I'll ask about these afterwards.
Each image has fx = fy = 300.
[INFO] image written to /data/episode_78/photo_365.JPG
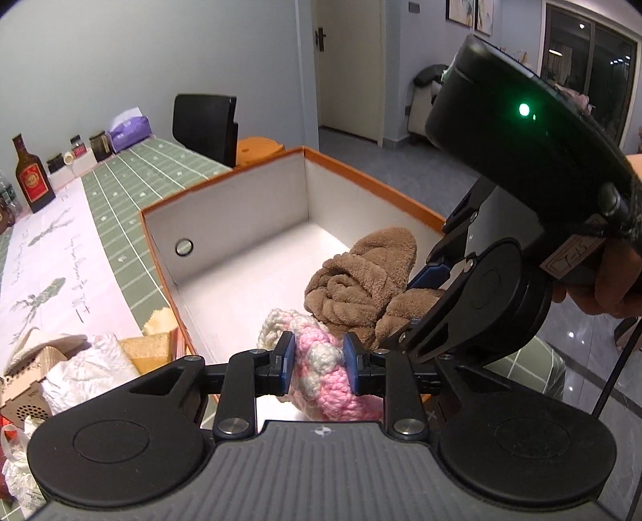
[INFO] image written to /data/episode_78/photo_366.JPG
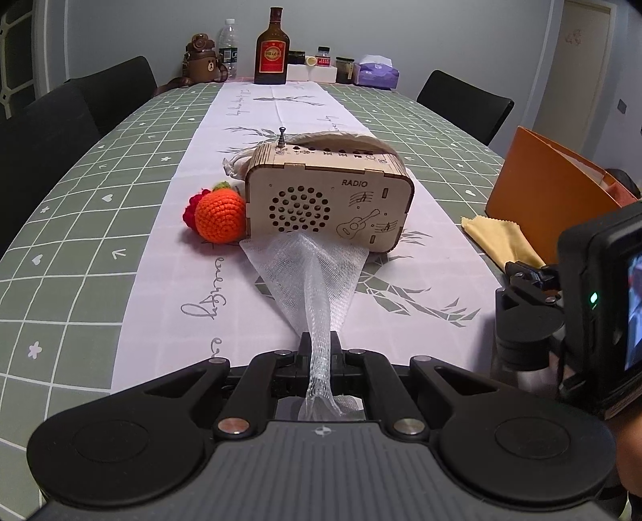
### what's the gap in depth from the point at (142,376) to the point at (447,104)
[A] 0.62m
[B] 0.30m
[A]

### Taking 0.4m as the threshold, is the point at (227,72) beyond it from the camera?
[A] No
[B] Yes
[B]

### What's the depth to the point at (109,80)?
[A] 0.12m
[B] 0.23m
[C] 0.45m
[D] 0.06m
[C]

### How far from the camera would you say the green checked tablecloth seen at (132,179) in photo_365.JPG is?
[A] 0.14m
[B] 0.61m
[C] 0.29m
[B]

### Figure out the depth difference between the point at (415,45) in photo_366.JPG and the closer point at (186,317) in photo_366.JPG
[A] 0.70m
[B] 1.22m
[A]

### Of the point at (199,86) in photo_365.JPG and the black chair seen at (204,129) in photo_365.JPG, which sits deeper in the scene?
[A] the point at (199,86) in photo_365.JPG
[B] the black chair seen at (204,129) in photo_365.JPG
[A]

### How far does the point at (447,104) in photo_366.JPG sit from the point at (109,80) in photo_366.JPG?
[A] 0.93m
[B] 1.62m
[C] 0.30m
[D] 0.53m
[A]

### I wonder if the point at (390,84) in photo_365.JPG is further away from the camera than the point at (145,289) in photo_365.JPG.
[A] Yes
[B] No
[A]

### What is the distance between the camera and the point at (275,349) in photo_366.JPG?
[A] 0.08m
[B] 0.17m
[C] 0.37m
[B]

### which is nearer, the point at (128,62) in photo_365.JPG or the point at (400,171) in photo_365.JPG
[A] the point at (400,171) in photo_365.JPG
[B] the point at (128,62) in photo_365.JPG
[B]

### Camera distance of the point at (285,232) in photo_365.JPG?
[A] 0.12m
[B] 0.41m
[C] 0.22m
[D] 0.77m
[B]

